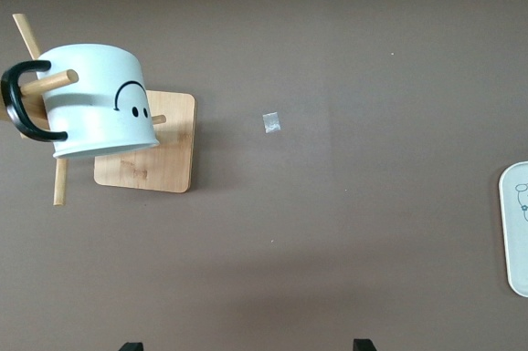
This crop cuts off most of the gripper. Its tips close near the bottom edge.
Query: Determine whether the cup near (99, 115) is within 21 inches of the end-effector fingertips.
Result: Yes
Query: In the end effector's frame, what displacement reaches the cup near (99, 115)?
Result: Left 5.5 inches, up 5.3 inches and forward 5.8 inches
